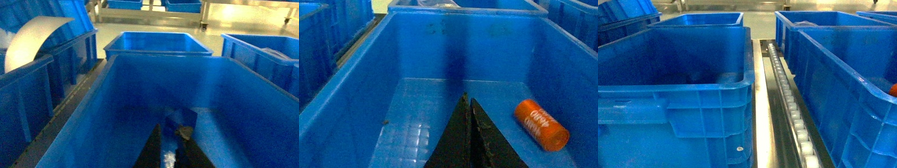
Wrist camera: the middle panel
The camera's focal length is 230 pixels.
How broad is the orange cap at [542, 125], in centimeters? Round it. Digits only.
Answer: 4
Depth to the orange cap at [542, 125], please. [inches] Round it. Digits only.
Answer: 14
